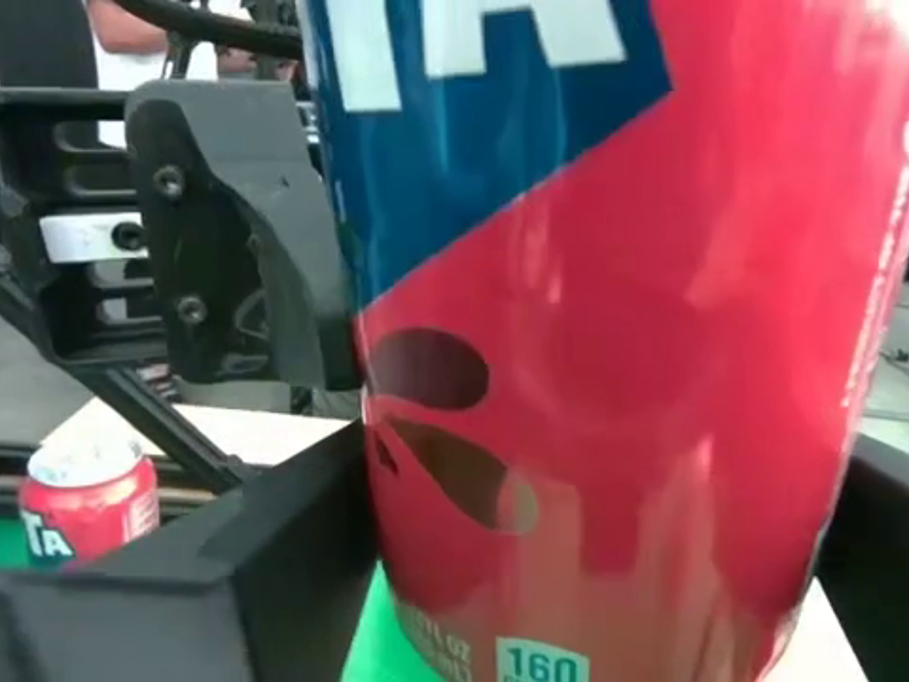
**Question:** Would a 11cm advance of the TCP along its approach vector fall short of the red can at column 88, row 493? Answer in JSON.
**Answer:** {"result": true}

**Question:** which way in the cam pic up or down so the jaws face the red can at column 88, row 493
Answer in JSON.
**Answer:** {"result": "down"}

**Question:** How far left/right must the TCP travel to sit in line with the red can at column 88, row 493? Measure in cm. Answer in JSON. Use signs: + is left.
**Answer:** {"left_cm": 26}

